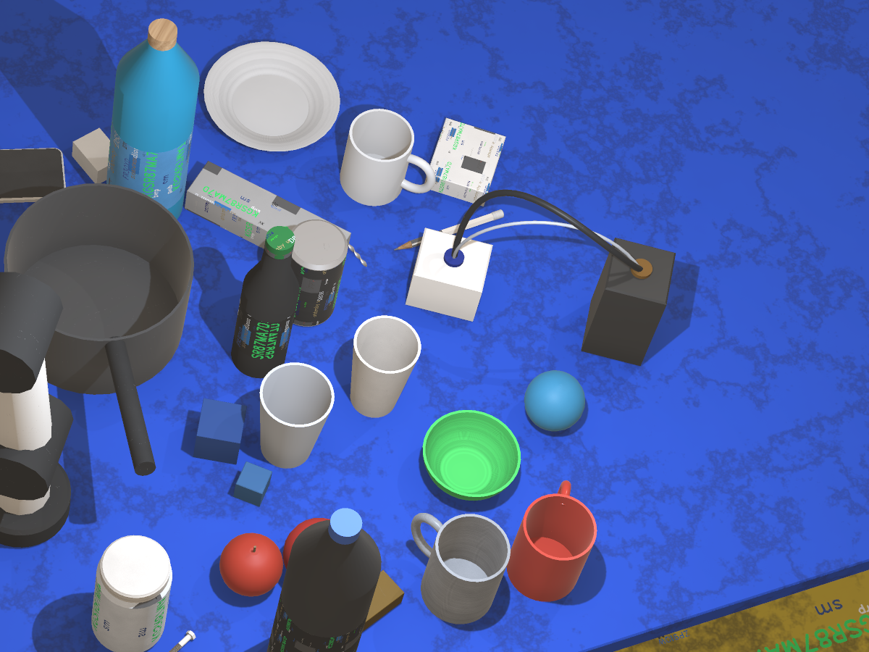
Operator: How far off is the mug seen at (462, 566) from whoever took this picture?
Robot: 2.79 m.
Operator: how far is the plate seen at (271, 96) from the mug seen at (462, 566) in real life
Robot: 0.64 m.
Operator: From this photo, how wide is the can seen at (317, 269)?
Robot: 0.05 m.
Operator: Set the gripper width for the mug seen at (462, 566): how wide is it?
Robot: 0.08 m.
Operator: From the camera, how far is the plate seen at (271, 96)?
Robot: 3.08 m.
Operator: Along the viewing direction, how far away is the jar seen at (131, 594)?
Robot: 2.57 m.
